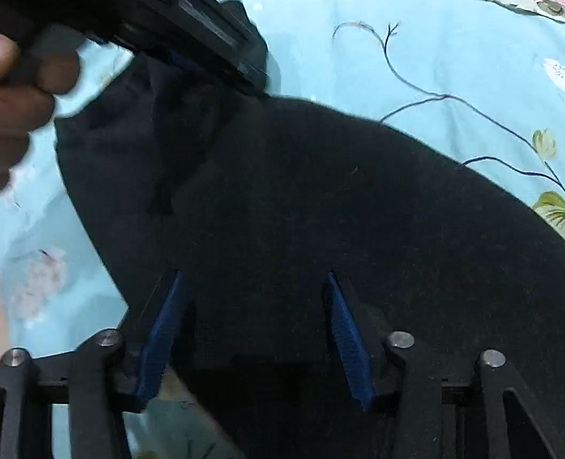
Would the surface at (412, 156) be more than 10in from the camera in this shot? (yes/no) no
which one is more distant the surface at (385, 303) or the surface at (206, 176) For the surface at (385, 303) versus the surface at (206, 176), the deeper object is the surface at (206, 176).
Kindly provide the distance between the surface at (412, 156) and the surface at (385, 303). The 3D distance between the surface at (412, 156) and the surface at (385, 303) comes to 2.5in.
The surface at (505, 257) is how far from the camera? Seen from the camera, the surface at (505, 257) lies at a depth of 4.4in.
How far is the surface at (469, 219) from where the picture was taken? The range from the camera to the surface at (469, 219) is 4.7in.
